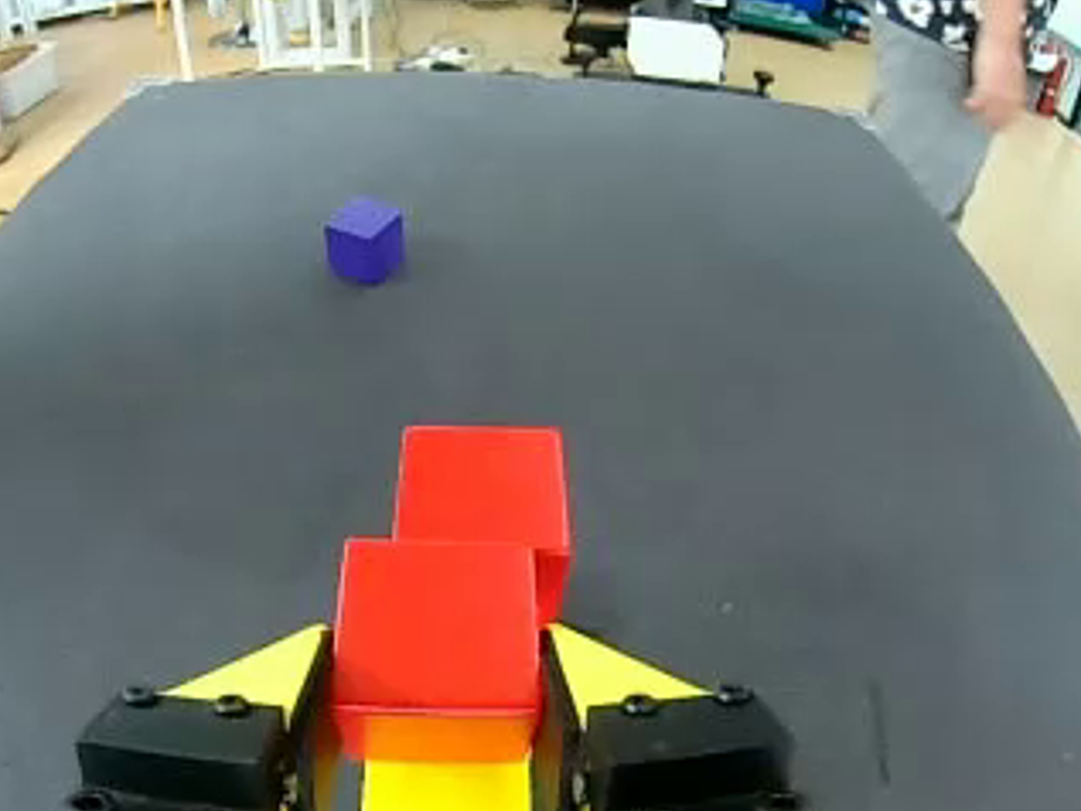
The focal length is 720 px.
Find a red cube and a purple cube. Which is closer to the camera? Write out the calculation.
Red cube: pixel (475, 482), depth ~ 13.1 cm
Purple cube: pixel (366, 226), depth ~ 35.7 cm
Depths: 13.1 < 35.7
Answer: red cube
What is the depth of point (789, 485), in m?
0.27
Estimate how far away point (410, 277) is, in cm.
37.4
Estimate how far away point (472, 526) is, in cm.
12.5
